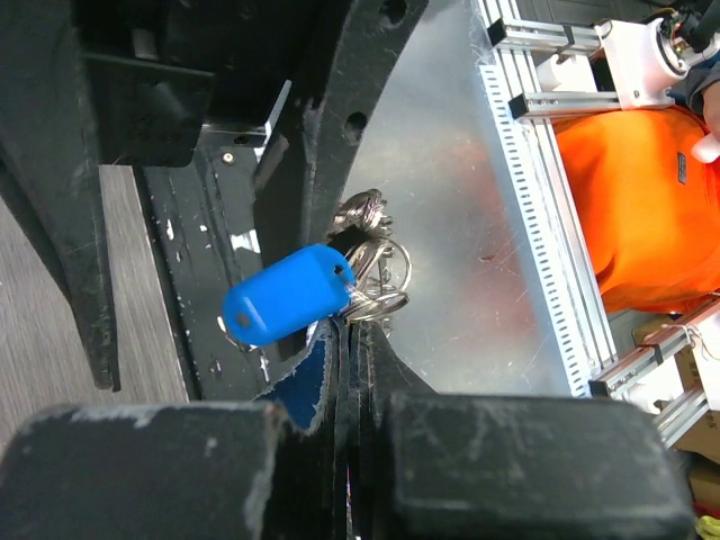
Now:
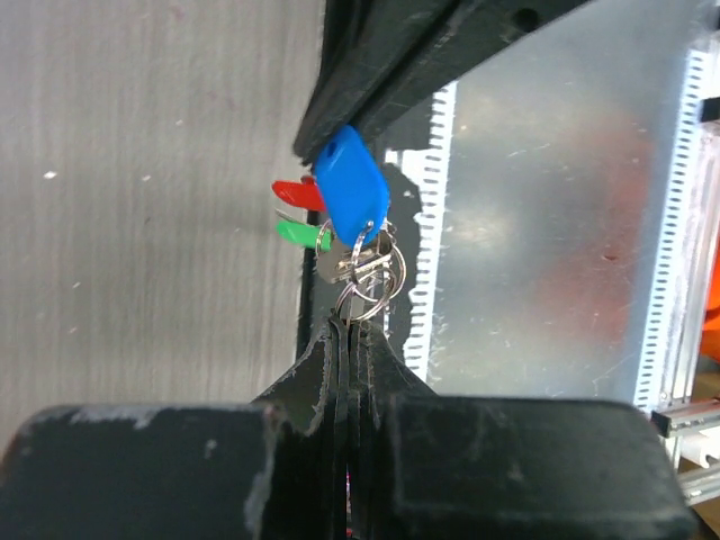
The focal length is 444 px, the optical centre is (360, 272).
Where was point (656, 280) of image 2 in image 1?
[538, 262]
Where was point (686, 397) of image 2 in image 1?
[614, 356]
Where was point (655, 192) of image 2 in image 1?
[503, 188]
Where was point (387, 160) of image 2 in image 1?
[236, 245]
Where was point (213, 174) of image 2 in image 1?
[55, 320]
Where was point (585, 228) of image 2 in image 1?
[453, 241]
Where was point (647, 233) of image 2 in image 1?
[511, 225]
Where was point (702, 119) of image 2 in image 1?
[514, 117]
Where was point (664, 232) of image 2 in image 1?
[526, 218]
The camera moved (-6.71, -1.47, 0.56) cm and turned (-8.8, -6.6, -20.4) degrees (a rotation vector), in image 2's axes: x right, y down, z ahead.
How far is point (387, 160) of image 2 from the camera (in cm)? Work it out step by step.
In image 1: (236, 245)
Lens distortion: small
Without the rotation = (236, 245) rotated by (8.8, 6.6, 20.4) degrees = (315, 145)
Disparity in x = 315 − 387 = -72 px
Pixels from centre = 315 − 360 = -45 px
Depth = (focal length × move right − pixels from centre × move ahead) / disparity = (444 × (-6.71) − (-45) × 0.56) / (-72) = (-2979.24 − (-25.2)) / (-72) = -2954.04 / (-72) = 41.0 cm
